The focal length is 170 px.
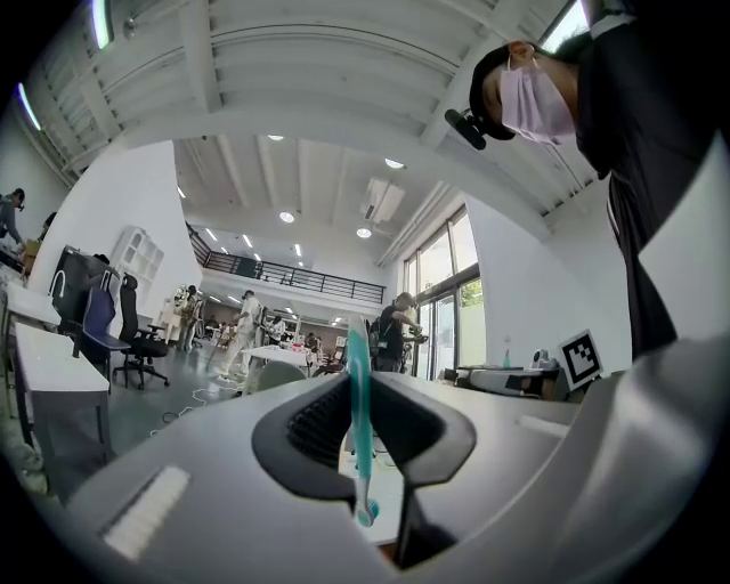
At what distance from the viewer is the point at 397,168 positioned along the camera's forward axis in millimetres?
4389

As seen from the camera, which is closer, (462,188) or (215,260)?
(462,188)

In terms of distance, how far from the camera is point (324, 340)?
6.841 m

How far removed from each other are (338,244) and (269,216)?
10.840 ft

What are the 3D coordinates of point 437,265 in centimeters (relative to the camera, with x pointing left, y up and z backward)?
(-220.7, 67.9, -469.7)

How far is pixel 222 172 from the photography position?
15.100ft

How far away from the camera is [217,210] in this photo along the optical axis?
602.8 cm

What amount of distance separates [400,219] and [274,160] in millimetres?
4970

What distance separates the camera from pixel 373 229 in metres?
6.328

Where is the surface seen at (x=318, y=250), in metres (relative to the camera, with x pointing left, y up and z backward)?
(1.749, 1.587, -6.899)

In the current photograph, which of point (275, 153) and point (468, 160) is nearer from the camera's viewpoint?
point (468, 160)

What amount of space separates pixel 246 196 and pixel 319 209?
10.871 ft

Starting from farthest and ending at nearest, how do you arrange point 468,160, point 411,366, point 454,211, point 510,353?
point 411,366 → point 454,211 → point 510,353 → point 468,160

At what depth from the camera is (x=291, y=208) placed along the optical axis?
6806 millimetres

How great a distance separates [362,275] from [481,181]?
5965 millimetres

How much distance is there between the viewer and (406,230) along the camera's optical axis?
212.85 inches

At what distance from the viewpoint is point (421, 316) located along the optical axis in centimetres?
500.5
